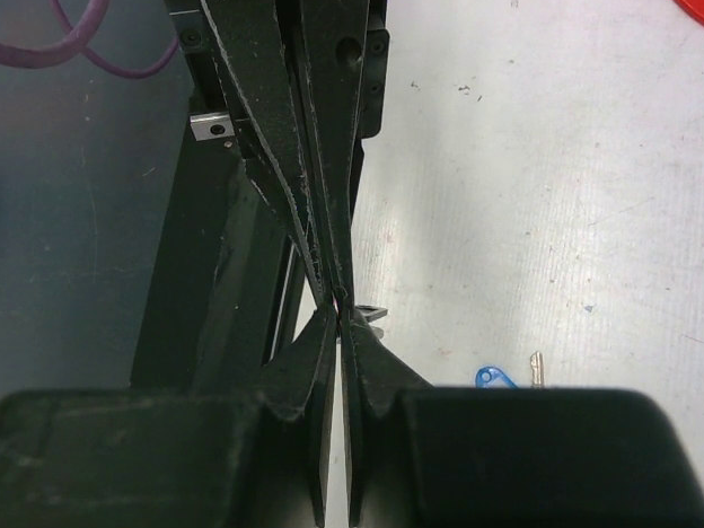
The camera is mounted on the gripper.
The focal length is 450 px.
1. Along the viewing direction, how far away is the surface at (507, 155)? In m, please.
The surface at (507, 155) sits about 0.351 m away.
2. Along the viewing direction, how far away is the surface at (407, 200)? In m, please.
The surface at (407, 200) sits about 0.368 m away.
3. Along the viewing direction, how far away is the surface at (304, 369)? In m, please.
The surface at (304, 369) sits about 0.090 m away.
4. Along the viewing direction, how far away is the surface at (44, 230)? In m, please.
The surface at (44, 230) sits about 0.477 m away.
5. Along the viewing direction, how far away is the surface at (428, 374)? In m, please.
The surface at (428, 374) sits about 0.343 m away.
